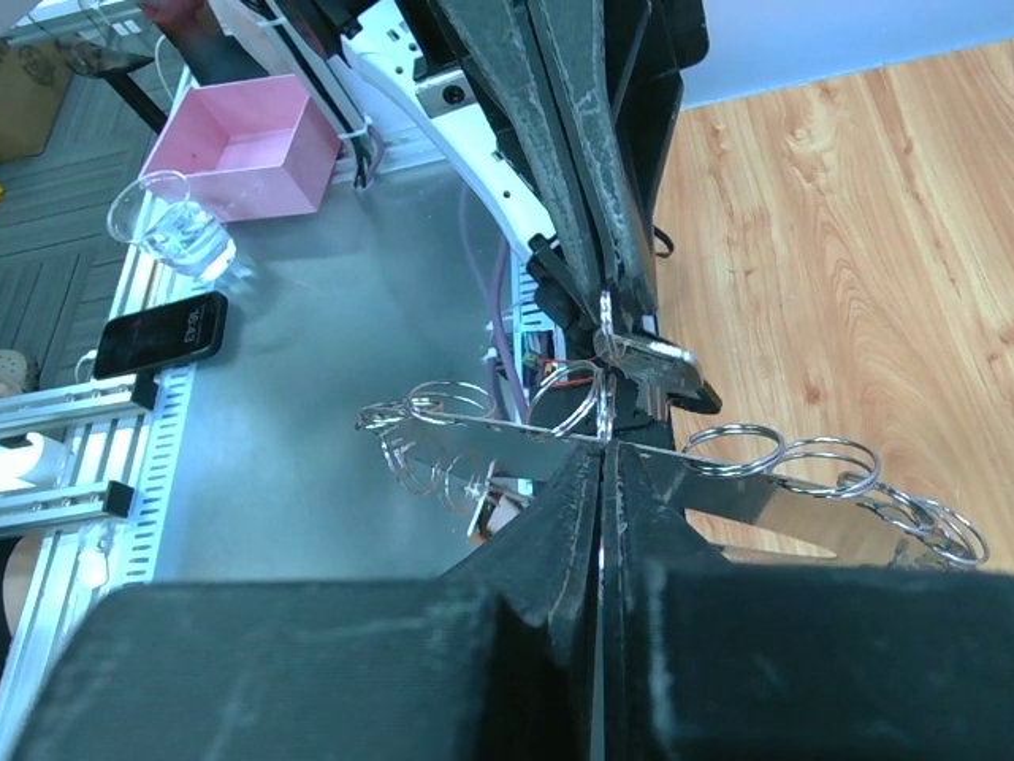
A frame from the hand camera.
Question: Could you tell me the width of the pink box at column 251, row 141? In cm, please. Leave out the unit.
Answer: 19.9

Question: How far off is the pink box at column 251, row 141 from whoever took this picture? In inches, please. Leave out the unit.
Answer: 32.3

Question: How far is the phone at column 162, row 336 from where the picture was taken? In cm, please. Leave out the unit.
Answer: 69.7

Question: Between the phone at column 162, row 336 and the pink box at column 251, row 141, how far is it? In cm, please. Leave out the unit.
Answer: 27.5

